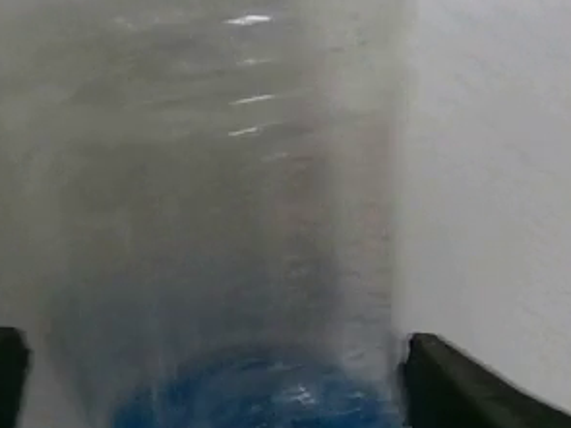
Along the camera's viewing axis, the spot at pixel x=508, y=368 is 192 mm out.
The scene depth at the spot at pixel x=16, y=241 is 158 mm.
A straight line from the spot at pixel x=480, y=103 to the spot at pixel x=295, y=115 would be 39 mm long.
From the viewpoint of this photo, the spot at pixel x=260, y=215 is 165 mm away.
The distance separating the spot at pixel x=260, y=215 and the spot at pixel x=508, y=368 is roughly 78 mm.
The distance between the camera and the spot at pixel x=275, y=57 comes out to 152 mm.
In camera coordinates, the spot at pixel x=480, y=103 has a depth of 162 mm.
